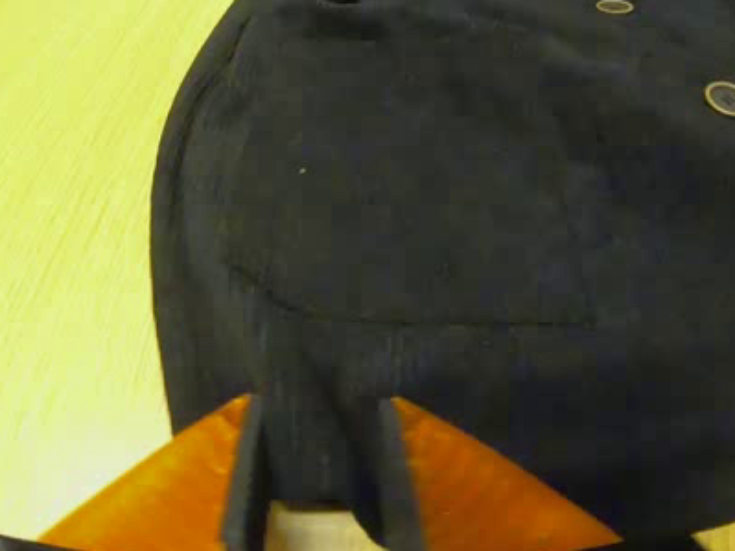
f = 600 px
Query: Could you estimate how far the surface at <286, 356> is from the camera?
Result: About 14.6 cm from the camera.
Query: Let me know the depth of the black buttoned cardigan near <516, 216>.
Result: That's 17.4 cm.
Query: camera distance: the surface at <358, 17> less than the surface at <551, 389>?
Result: No.
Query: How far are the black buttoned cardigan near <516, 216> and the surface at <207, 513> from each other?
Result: I get 12.8 cm.
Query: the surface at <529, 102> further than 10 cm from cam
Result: Yes.
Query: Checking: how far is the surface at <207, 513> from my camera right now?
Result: About 9.3 cm from the camera.
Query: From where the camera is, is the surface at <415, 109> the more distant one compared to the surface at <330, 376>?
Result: Yes.
